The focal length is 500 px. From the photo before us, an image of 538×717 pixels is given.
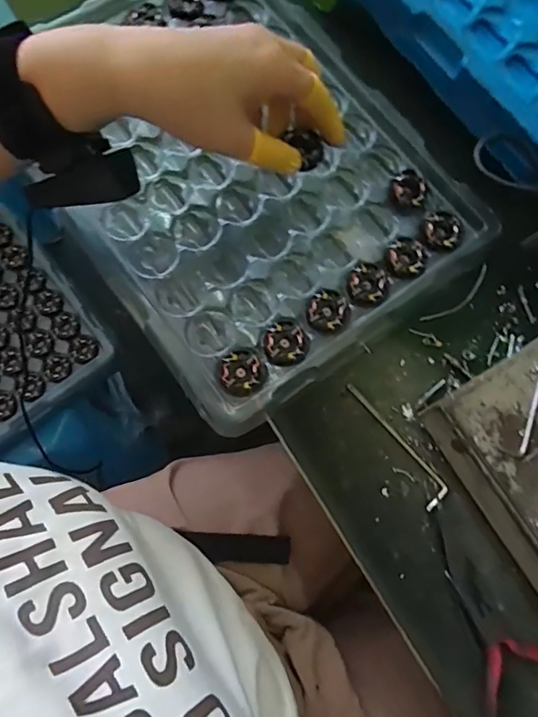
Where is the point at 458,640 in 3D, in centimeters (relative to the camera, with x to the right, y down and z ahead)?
(12.3, 18.4, 32.4)

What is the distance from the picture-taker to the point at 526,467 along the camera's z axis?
31.1 centimetres

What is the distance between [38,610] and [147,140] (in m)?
0.346

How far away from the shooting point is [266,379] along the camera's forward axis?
0.356 m

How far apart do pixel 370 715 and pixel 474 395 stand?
339 millimetres

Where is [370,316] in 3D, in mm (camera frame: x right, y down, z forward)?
(74, -31, 365)

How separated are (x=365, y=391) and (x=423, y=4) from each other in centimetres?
29.2

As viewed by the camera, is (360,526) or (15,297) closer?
(360,526)

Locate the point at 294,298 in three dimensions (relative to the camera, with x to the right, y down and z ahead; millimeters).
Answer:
(19, -45, 377)

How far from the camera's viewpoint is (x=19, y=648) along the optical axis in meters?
0.204

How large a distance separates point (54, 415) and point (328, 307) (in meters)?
0.407

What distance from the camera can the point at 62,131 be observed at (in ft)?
0.963

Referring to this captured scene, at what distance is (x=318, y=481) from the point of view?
0.354 m

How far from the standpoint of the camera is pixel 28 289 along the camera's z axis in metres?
0.641

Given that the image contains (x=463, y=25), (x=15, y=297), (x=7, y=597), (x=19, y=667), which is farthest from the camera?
(x=15, y=297)

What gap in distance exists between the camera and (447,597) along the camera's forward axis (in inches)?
12.99

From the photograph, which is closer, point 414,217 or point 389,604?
point 389,604

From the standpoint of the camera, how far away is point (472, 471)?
34.5 cm

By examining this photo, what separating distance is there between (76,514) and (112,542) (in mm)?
25

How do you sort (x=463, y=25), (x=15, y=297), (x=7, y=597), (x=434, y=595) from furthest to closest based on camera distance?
(x=15, y=297)
(x=463, y=25)
(x=434, y=595)
(x=7, y=597)

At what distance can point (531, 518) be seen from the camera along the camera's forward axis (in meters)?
0.303

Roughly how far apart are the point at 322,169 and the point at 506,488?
278mm
